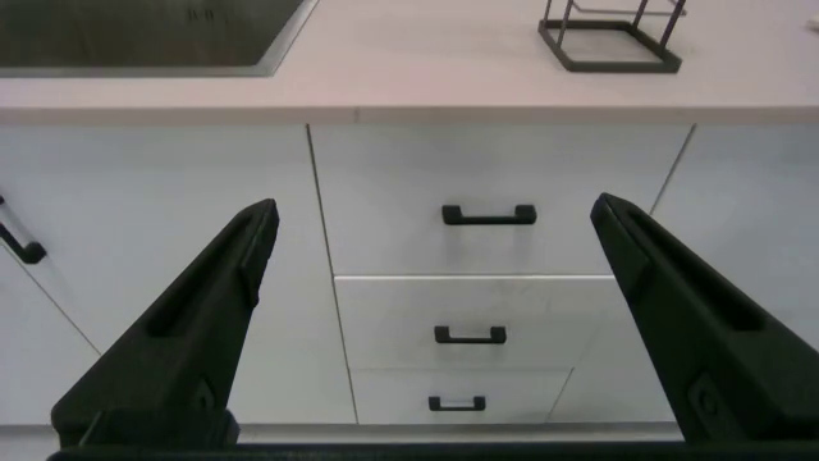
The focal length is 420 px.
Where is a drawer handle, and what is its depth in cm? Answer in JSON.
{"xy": [525, 218], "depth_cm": 44.3}
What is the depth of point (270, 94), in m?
0.364
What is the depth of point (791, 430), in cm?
6.5
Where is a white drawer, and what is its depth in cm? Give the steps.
Location: (518, 395)
Endpoints: (356, 398), (557, 396)
Apparent size = sqrt((557 - 356)**2 + (398 - 396)**2) = 201 px
Physical size ~ 35.9 cm
Depth = focal length * physical size / apparent size = 420 * 35.9 / 201 = 75.0 cm
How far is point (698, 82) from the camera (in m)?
0.389
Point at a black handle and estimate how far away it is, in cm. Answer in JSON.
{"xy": [479, 401], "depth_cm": 74.5}
